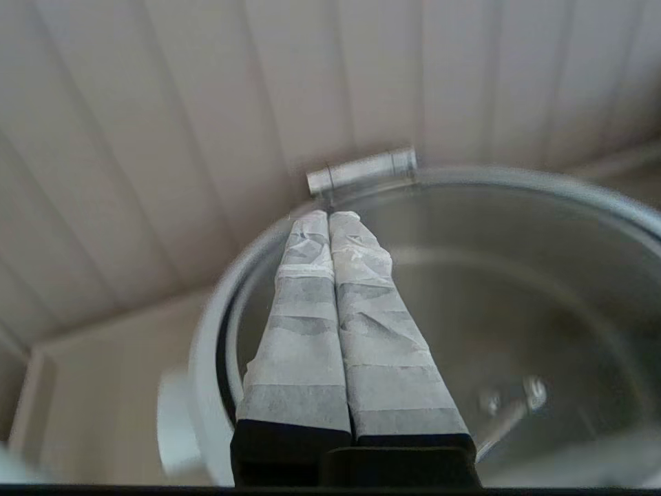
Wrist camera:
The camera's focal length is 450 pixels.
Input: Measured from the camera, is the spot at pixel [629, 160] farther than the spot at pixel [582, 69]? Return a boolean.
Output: True
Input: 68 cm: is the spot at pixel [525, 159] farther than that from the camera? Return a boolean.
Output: False
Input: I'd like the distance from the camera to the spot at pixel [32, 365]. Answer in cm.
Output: Maybe 46 cm.
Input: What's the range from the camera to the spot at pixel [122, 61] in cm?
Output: Its depth is about 34 cm.
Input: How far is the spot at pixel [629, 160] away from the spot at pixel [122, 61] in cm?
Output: Roughly 57 cm in a straight line.
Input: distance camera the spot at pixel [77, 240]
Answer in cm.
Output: Maybe 43 cm.
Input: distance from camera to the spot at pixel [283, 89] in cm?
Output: Somewhere near 40 cm.
